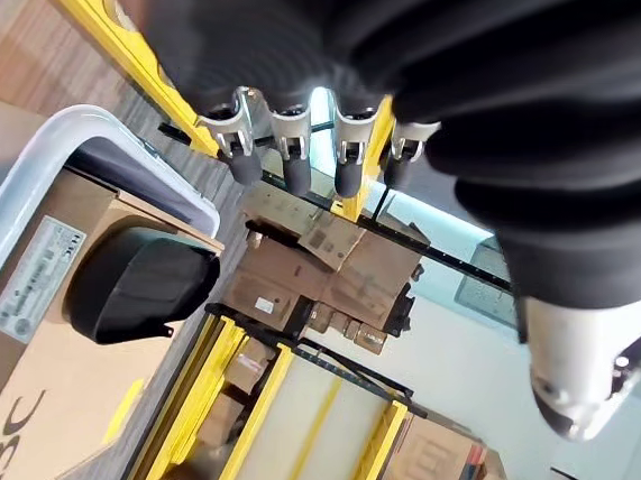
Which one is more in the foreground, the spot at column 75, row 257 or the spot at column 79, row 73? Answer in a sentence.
Of the spot at column 75, row 257 and the spot at column 79, row 73, the camera is closer to the spot at column 75, row 257.
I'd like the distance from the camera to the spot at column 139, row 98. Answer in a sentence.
By my estimate, the spot at column 139, row 98 is 105.0 cm from the camera.
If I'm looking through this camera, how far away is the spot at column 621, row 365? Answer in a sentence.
From the viewpoint of this photo, the spot at column 621, row 365 is 8.5 cm away.
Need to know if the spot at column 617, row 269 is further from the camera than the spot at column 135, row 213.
no
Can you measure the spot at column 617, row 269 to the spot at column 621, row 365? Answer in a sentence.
The distance of the spot at column 617, row 269 from the spot at column 621, row 365 is about 4.1 cm.
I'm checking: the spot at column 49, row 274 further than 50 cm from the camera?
no
